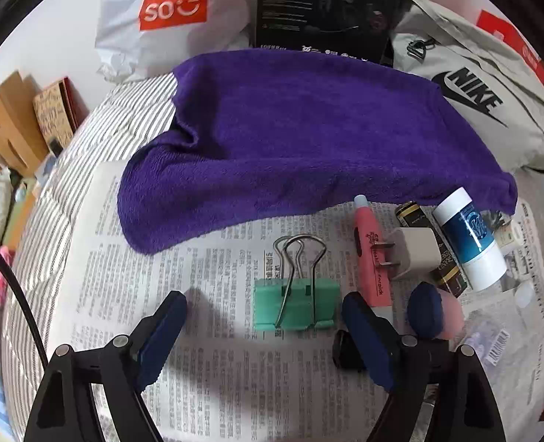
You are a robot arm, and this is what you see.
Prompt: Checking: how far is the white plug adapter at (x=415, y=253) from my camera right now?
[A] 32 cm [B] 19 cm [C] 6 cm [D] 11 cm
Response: D

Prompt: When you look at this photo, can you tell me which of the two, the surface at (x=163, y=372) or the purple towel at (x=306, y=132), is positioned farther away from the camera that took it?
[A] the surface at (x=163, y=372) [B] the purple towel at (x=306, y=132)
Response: B

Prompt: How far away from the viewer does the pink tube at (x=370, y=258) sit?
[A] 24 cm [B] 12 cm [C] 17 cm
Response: B

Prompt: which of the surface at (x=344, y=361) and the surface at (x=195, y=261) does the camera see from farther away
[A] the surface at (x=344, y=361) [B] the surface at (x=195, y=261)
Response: B

